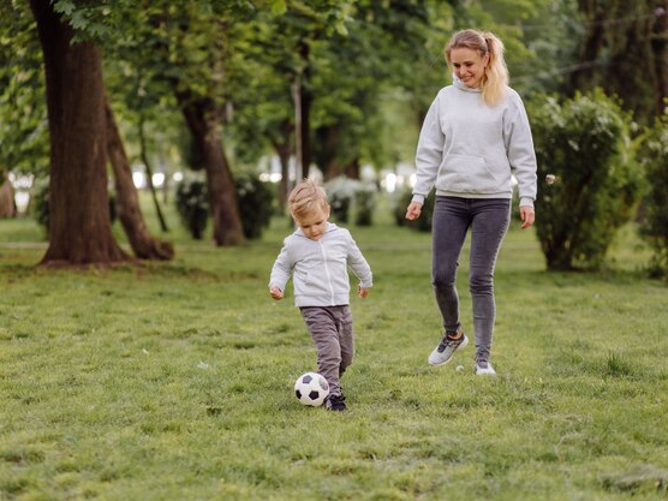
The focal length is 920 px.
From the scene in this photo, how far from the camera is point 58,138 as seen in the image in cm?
1195

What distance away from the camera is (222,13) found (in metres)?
11.5

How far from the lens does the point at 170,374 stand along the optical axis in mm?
6352

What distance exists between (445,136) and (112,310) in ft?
15.8

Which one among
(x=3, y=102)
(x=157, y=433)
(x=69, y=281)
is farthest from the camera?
(x=3, y=102)

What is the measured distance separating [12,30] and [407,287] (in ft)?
20.0

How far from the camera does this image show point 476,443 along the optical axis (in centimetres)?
448

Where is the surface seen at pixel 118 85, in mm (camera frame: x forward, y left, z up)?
(17062, 3985, 3041)

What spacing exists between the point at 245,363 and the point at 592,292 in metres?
6.04

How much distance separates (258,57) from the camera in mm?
16984

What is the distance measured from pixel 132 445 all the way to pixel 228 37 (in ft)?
36.5

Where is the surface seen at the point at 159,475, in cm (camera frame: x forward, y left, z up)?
(408, 77, -99)

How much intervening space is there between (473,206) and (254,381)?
1837mm

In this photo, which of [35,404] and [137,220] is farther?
[137,220]

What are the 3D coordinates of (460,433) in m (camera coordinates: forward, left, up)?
(4.71, -0.65, -0.93)

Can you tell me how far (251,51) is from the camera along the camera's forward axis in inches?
635

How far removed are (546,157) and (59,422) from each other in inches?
373

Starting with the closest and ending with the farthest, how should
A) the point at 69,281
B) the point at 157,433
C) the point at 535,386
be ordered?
1. the point at 157,433
2. the point at 535,386
3. the point at 69,281

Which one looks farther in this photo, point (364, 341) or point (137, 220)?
point (137, 220)

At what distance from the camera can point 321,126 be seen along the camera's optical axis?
1398 inches

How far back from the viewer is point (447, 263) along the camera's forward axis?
236 inches

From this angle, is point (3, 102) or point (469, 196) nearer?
point (469, 196)

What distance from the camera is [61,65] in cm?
1170
